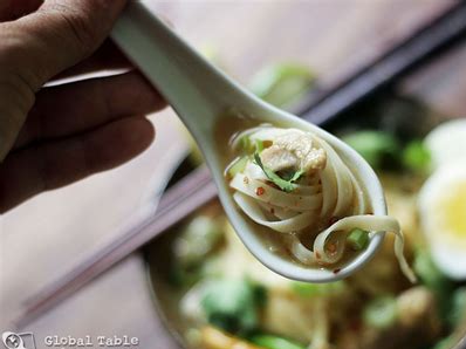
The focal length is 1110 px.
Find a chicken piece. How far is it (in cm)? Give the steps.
Location: (294, 152)
Endpoints: (260, 154), (324, 152)
Apparent size = √((324 - 260)² + (154 - 152)²) = 64 px
Physical size ≈ 2.0 cm
Distance = focal length × physical size / apparent size = 1110 × 2.0 / 64 = 34.7 cm
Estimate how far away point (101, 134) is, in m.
0.408
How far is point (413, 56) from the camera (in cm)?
48.8
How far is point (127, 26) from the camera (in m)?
0.373
